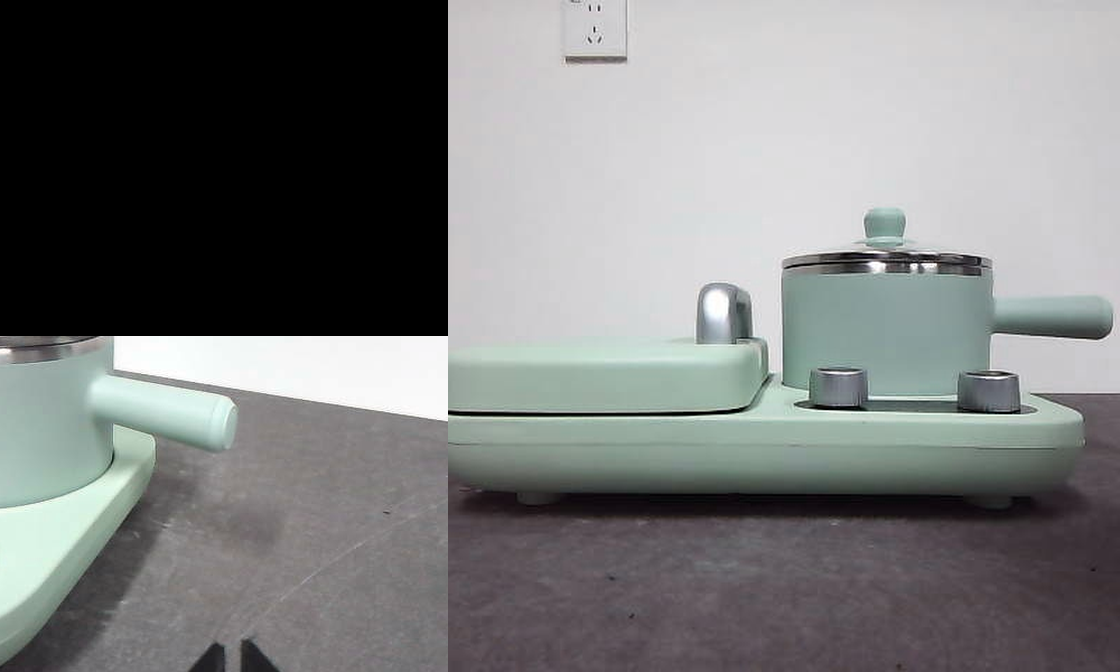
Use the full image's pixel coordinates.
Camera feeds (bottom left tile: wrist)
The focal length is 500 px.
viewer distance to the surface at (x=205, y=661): 108 mm
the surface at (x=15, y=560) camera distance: 248 mm
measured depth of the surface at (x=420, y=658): 293 mm
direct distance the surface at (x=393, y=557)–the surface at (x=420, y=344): 384 mm
